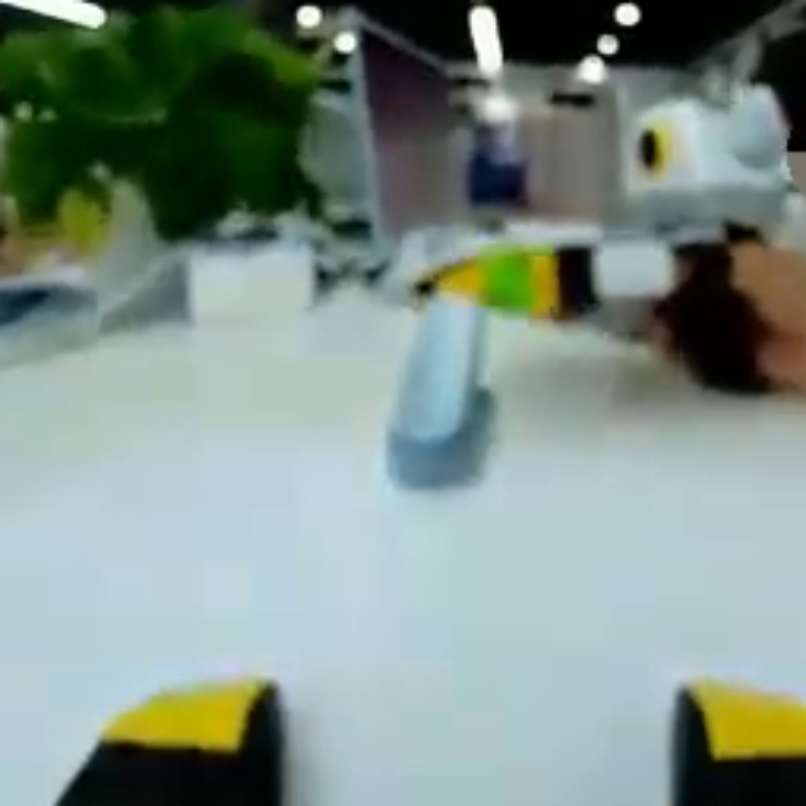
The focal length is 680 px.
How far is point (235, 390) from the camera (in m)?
0.316
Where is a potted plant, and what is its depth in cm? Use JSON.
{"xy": [162, 118], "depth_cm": 40.4}
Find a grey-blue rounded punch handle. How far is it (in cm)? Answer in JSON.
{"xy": [444, 418], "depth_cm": 19.6}
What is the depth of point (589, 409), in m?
0.303
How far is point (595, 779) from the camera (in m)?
0.105
